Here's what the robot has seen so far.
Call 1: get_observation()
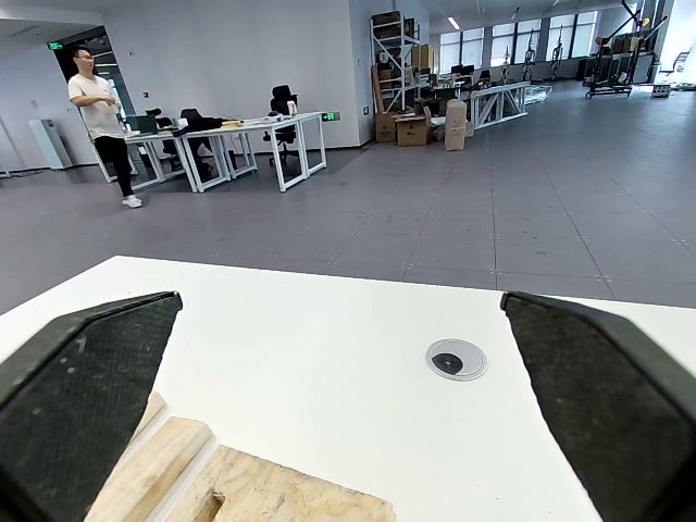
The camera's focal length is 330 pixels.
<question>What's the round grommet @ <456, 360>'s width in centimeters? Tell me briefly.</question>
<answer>Roughly 5.6 centimeters.</answer>
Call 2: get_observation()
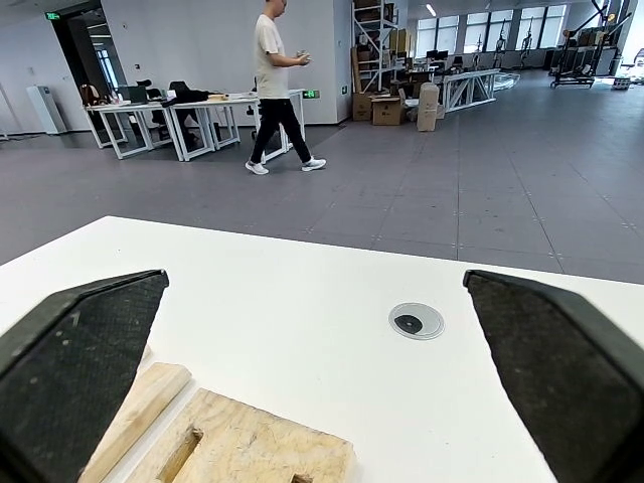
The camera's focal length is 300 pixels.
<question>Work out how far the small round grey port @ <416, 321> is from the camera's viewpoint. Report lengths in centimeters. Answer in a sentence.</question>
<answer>That's 33.9 centimeters.</answer>
